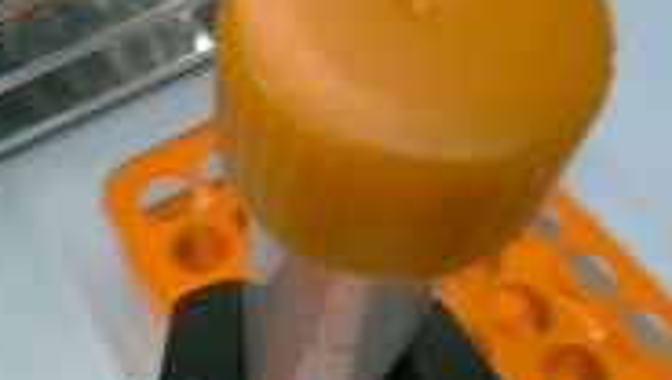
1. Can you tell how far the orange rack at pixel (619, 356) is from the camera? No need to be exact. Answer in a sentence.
I'd say 23 centimeters.
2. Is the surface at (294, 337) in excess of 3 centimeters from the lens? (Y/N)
Y.
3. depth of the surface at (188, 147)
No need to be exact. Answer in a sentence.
I'd say 26 centimeters.
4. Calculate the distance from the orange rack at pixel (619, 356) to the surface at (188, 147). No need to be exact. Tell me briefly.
Around 14 centimeters.
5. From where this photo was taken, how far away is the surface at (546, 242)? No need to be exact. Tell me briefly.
Approximately 25 centimeters.
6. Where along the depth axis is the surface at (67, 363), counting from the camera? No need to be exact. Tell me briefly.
26 centimeters from the camera.
